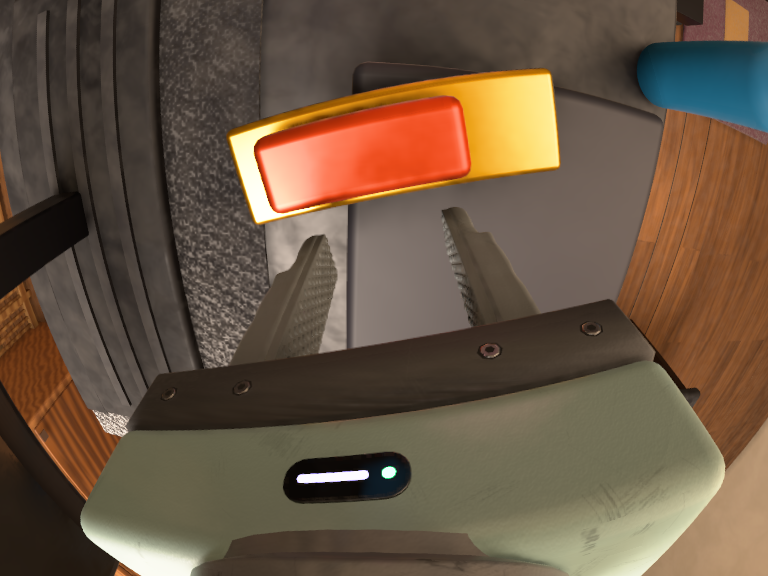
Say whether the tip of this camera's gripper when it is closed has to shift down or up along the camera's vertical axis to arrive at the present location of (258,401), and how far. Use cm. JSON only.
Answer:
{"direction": "down", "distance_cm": 4.4}

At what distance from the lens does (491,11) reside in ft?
0.821

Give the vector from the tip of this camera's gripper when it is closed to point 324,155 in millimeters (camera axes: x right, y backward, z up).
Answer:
(-26, 38, 32)

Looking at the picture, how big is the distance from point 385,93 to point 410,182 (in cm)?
4.4

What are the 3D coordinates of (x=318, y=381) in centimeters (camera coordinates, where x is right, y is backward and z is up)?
(-1.3, -7.1, -1.8)

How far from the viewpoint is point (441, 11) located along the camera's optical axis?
0.253 meters

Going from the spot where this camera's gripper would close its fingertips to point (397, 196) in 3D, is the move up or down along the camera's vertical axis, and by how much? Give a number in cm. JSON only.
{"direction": "up", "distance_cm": 3.1}

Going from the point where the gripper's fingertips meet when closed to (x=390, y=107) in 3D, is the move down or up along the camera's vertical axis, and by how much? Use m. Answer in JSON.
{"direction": "up", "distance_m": 0.050}

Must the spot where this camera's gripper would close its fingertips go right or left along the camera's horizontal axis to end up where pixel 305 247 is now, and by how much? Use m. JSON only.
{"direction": "left", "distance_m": 0.037}

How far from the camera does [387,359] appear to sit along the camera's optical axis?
0.073m

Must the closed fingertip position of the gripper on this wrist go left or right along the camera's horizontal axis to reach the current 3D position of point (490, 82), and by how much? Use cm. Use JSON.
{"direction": "right", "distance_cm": 4.6}

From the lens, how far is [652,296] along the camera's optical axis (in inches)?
48.73

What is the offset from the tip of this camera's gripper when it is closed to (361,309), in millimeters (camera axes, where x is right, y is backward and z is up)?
(-16, -66, -36)

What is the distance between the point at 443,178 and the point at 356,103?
53 mm

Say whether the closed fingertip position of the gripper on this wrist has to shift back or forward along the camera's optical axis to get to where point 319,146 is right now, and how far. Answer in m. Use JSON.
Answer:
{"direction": "back", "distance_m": 0.040}

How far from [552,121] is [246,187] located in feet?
0.498

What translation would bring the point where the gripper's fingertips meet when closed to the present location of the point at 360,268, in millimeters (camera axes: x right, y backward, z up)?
(-16, -51, -9)

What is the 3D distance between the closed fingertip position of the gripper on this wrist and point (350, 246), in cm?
5.2

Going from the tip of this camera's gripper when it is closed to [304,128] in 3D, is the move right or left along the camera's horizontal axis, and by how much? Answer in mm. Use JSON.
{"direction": "left", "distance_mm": 34}

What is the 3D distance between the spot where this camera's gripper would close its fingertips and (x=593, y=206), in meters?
0.136
